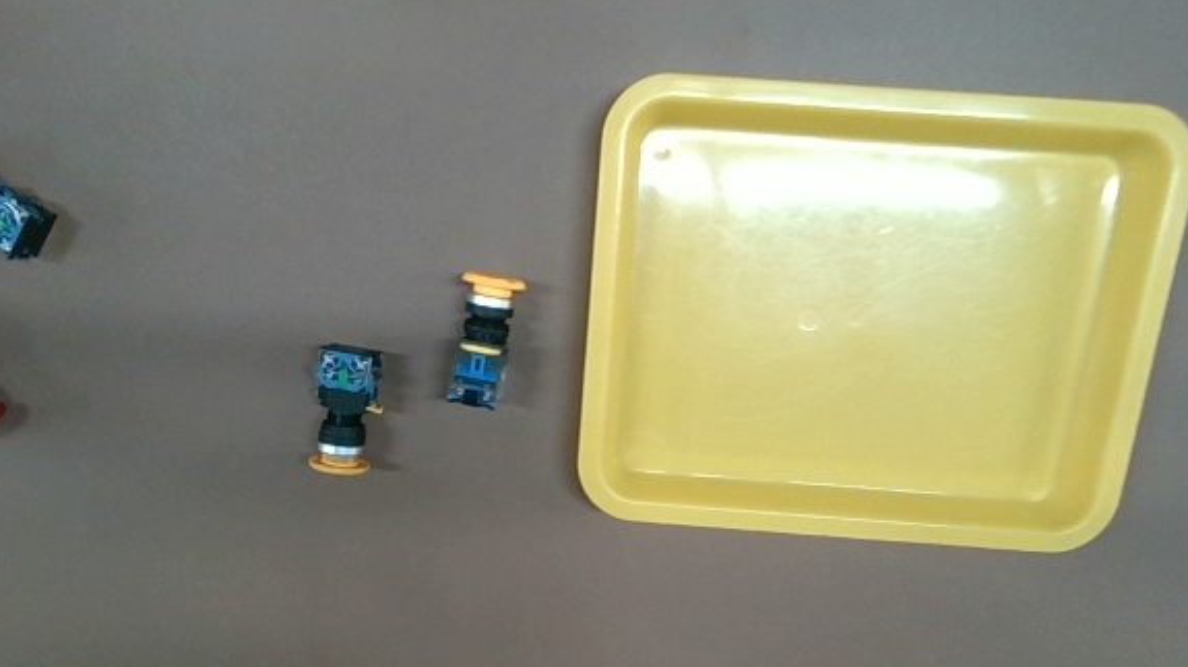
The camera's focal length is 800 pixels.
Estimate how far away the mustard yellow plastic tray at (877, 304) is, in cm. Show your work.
True size: about 33.0 cm
Opposite edges: (591, 290), (1157, 332)
Size in the image = sqrt((1157 - 591)^2 + (332 - 290)^2) = 568 px
Distance from the camera = focal length * true size / size in the image = 800 * 33.0 / 568 = 46.5 cm
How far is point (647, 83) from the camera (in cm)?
44.4
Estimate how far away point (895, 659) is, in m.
0.542
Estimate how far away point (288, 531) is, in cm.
54.6
